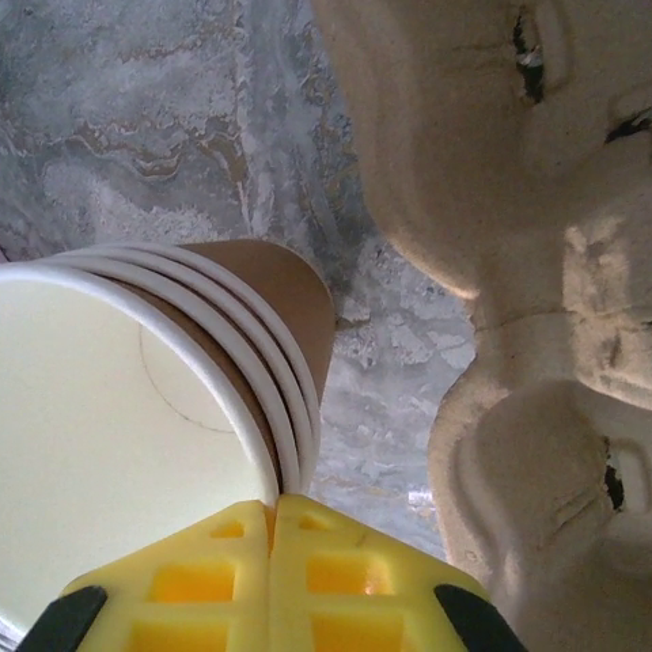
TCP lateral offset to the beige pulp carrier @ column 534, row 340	Right by 5.5 cm
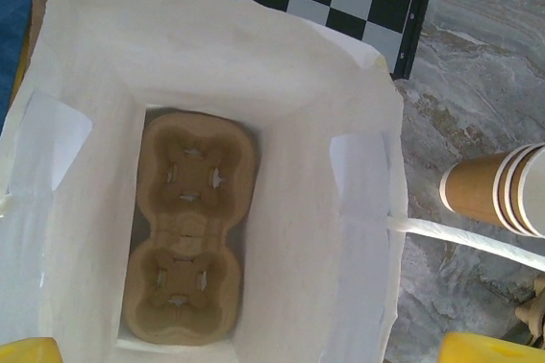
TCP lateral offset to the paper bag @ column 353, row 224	Right by 4.7 cm
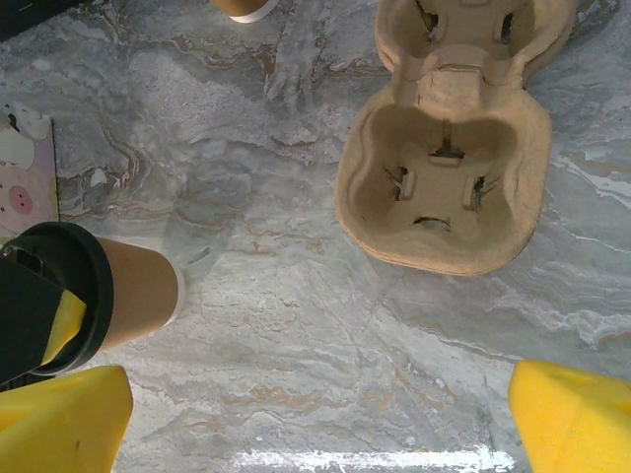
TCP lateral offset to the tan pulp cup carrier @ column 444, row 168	Right by 8.0 cm
